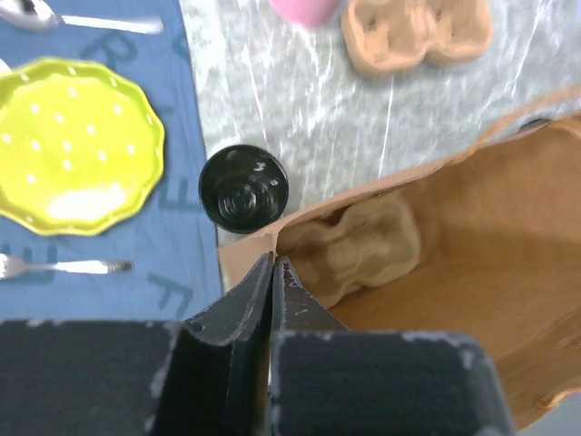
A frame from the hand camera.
If you faced the camera, which of your ears, right or left, would be nearer to the bag @ (491, 274)? Return JSON.
=> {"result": "left"}
In a horizontally flipped, selfie-style version of this photo, is the bag @ (491, 274) on the left or right? Return JSON.
=> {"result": "left"}
